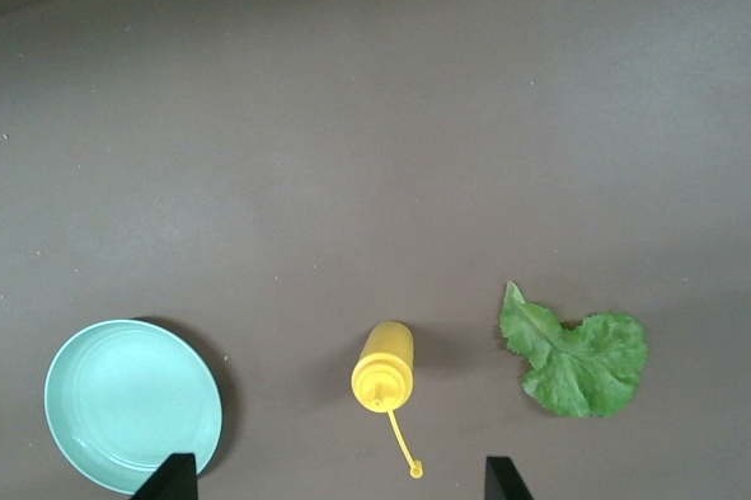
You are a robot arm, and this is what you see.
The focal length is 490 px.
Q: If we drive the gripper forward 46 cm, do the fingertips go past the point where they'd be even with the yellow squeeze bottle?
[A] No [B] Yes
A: [B] Yes
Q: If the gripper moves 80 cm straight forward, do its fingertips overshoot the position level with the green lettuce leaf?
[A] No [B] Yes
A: [B] Yes
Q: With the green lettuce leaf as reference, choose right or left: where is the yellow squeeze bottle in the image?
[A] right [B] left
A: [B] left
